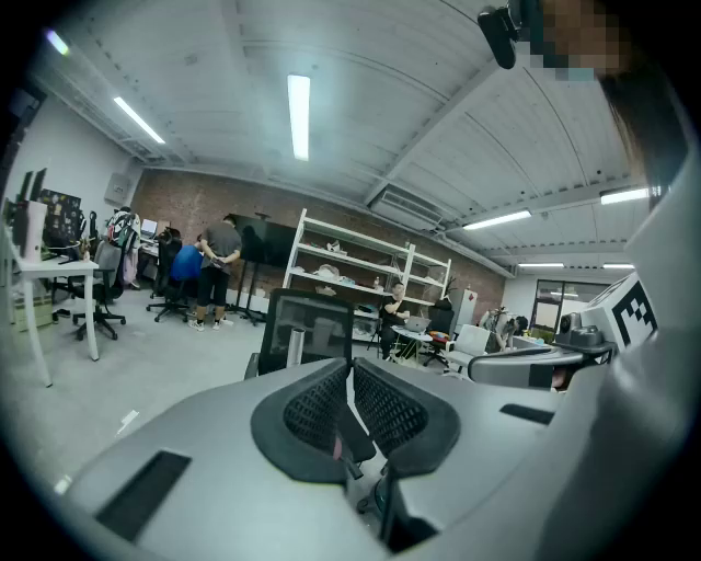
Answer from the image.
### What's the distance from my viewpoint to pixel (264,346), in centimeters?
~71.5cm.

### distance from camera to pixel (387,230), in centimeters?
~362.9cm.

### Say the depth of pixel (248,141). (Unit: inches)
~82.7in.

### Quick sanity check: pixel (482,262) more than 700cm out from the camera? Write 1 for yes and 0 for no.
0

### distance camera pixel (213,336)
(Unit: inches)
~67.3in.

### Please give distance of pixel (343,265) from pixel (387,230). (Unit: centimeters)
~130.5cm.

